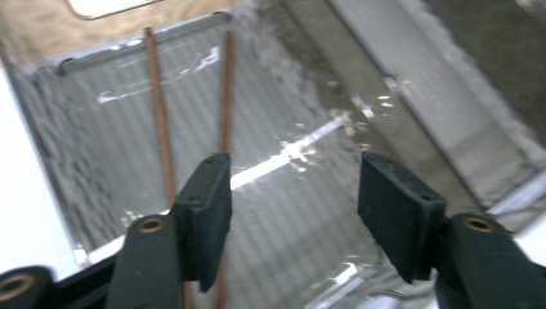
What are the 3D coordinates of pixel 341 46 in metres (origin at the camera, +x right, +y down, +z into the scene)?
(0.065, -0.102, 0.264)

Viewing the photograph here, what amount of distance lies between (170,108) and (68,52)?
0.298 feet

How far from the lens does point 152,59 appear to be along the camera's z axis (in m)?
0.231

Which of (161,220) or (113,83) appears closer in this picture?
(161,220)

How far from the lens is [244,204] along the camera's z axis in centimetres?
20.3

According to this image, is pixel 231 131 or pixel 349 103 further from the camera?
pixel 349 103

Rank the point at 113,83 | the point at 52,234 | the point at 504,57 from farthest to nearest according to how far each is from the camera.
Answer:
the point at 504,57
the point at 113,83
the point at 52,234

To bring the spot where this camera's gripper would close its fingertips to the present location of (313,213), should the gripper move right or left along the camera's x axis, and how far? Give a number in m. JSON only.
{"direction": "right", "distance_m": 0.021}

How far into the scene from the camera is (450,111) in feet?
0.857

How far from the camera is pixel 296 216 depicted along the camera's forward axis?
205 millimetres

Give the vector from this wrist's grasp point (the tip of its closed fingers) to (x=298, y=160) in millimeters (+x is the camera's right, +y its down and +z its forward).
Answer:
(10, -3, 107)

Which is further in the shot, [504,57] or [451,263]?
[504,57]

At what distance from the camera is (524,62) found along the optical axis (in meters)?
0.233

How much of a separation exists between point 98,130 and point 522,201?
35.2cm

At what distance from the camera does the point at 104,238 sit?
0.143 metres

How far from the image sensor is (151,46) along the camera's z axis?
9.25 inches

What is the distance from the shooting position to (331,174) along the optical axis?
0.220 meters

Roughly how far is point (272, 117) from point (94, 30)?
0.153m

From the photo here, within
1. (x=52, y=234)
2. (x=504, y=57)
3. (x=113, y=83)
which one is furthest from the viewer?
(x=504, y=57)

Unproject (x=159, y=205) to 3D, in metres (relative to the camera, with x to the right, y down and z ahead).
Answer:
(-0.079, 0.035, 0.194)

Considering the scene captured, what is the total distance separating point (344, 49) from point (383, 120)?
78 mm

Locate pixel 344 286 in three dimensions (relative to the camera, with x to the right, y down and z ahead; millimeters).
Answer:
(50, 92, 194)

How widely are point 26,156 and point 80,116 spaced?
0.141 ft

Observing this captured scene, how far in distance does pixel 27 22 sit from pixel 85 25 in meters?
0.034

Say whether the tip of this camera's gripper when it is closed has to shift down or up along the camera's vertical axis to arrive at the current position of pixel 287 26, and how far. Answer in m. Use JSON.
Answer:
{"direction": "up", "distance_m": 0.094}

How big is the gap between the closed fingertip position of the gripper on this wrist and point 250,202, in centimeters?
9.8

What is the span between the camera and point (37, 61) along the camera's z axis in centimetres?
18.8
